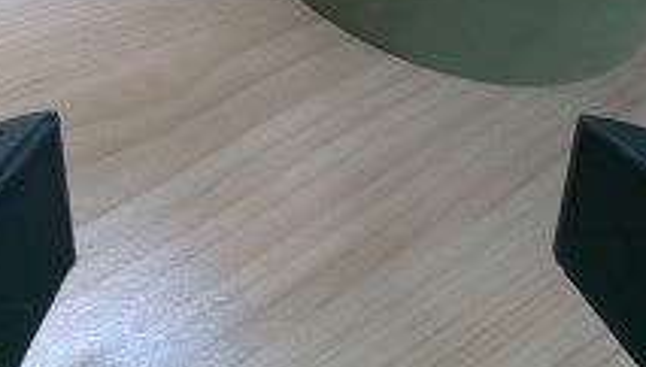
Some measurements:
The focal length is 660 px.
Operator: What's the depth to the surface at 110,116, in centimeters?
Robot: 16.2 centimeters
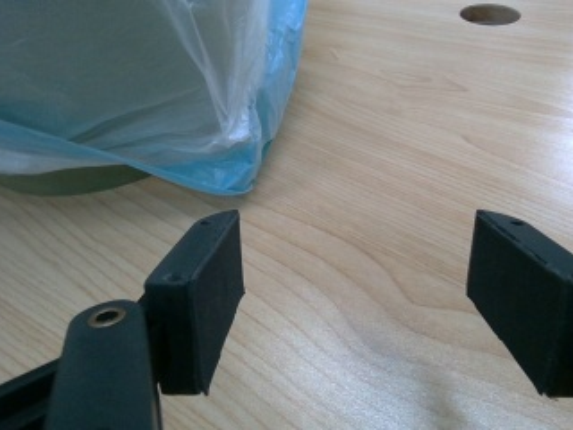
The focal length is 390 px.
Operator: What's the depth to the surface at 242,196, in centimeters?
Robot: 19.8 centimeters
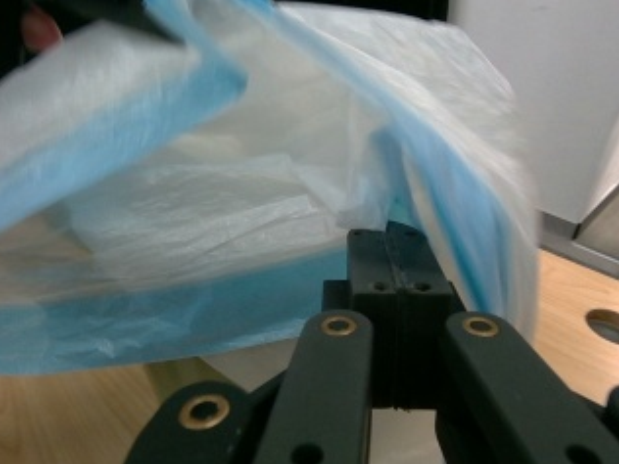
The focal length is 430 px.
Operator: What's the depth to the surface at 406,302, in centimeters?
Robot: 7.9 centimeters
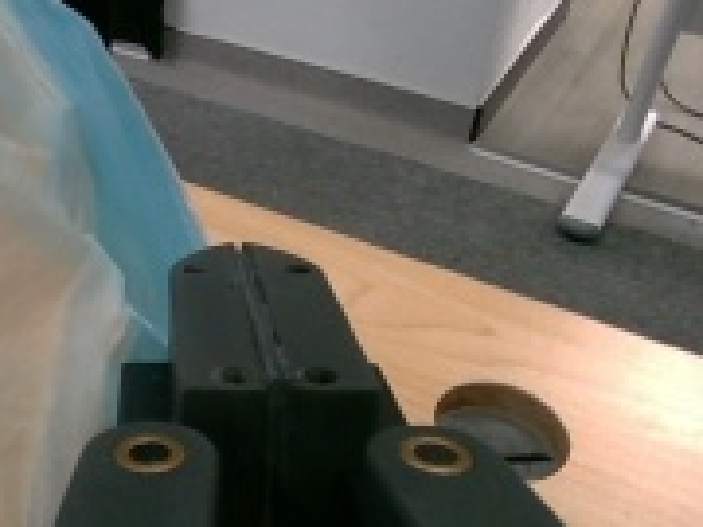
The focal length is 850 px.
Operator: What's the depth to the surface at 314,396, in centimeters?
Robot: 8.0 centimeters
